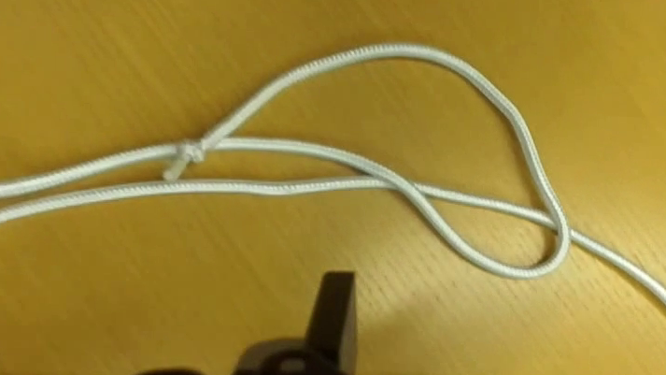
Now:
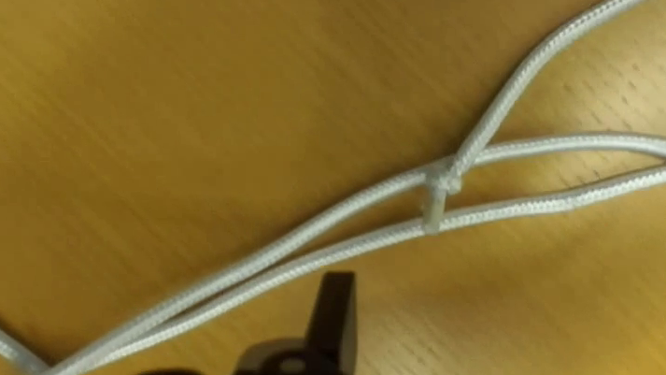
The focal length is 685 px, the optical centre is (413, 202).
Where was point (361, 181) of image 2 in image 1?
[125, 145]
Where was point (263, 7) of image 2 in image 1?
[77, 2]
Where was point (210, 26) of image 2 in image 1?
[29, 5]
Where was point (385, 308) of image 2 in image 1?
[124, 249]
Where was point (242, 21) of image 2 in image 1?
[57, 8]
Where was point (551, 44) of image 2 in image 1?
[289, 74]
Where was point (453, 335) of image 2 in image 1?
[174, 280]
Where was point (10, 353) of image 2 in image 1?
out of view
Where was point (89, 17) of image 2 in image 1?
out of view
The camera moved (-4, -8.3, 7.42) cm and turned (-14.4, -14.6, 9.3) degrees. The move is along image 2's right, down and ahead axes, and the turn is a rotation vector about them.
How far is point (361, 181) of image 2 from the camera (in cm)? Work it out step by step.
Match in image 1: (125, 145)
Lens distortion: small
With the camera's turn undone = (125, 145) rotated by (14.4, 14.6, -9.3) degrees = (287, 8)
Parallax in y = 8 - 181 = -173 px
Pixels from centre = 8 - 202 = -194 px
Depth = (focal length × move down - pixels from centre × move ahead) / parallax = (685 × (-8.3) - (-194) × 7.42) / (-173) = (-5685.5 - (-1439.48)) / (-173) = -4246.02 / (-173) = 24.5 cm
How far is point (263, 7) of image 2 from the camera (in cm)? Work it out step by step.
Match in image 1: (77, 2)
Lens distortion: small
With the camera's turn undone = (77, 2) rotated by (14.4, 14.6, -9.3) degrees = (211, -127)
Parallax in y = -127 - 7 = -134 px
Pixels from centre = -127 - 202 = -329 px
Depth = (focal length × move down - pixels from centre × move ahead) / parallax = (685 × (-8.3) - (-329) × 7.42) / (-134) = (-5685.5 - (-2441.18)) / (-134) = -3244.32 / (-134) = 24.2 cm
